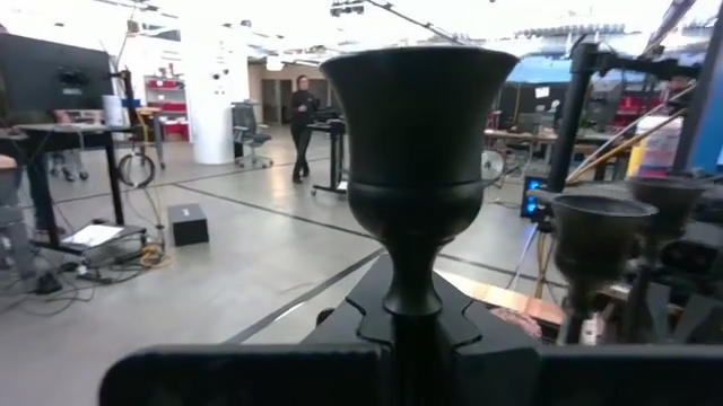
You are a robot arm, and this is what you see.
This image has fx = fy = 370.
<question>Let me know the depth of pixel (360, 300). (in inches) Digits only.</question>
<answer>2.9</answer>
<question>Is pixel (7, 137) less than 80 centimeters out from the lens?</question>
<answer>no</answer>
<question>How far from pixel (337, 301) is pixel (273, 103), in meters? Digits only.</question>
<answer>3.660</answer>
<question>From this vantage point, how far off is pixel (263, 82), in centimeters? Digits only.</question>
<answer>481.0</answer>
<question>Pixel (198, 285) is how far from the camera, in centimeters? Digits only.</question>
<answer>197.2</answer>
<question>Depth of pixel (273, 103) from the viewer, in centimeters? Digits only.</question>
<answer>487.3</answer>
